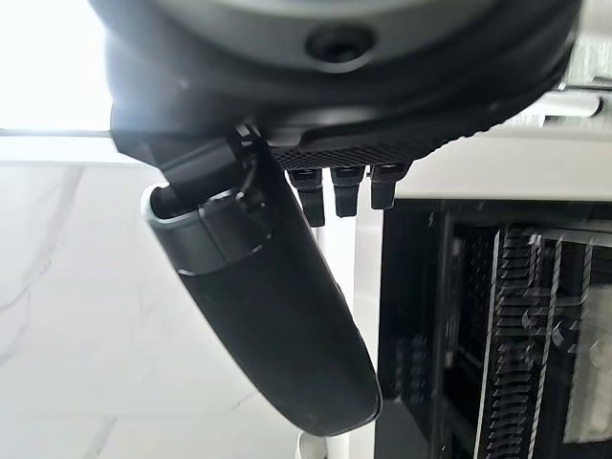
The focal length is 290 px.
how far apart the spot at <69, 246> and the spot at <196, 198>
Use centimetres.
100.0 cm
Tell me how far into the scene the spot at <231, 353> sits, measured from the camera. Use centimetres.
7.1 cm
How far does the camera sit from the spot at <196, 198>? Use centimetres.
5.8 cm
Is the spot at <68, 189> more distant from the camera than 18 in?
yes
